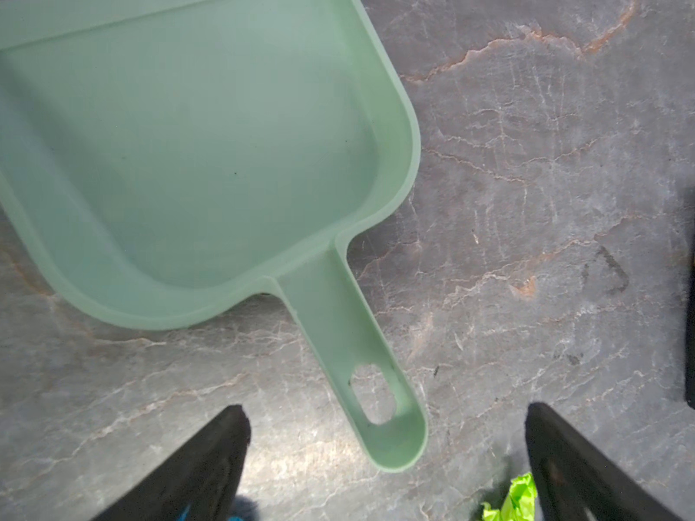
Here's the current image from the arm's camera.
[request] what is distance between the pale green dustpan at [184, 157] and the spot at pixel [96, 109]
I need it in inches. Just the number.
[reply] 1.3
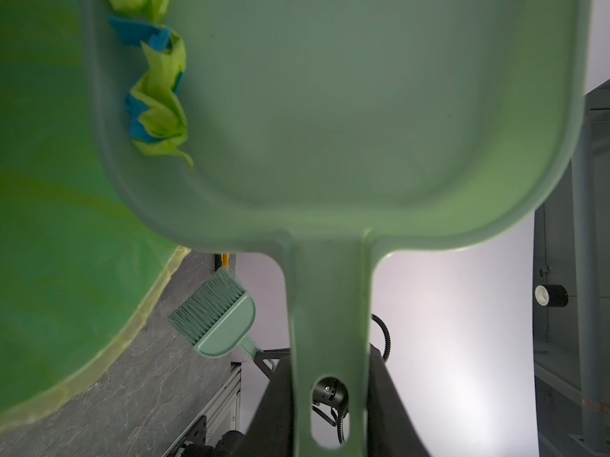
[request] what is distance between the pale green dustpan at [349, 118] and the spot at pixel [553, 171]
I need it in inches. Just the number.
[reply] 2.5
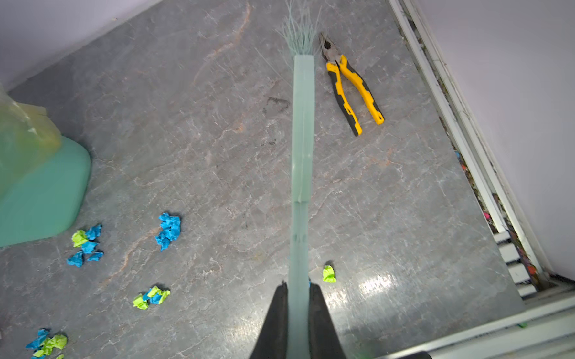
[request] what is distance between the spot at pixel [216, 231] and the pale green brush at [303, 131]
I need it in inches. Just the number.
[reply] 13.4
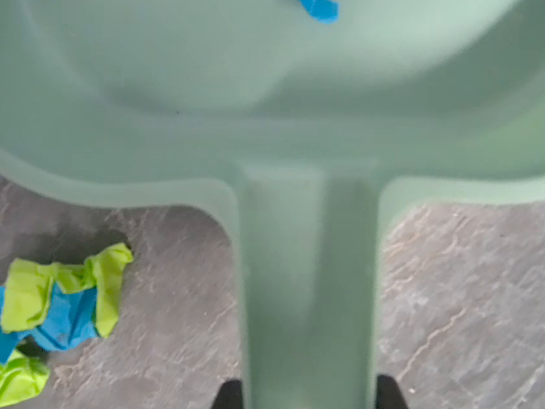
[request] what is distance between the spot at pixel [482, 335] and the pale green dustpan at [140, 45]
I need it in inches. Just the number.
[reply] 5.2
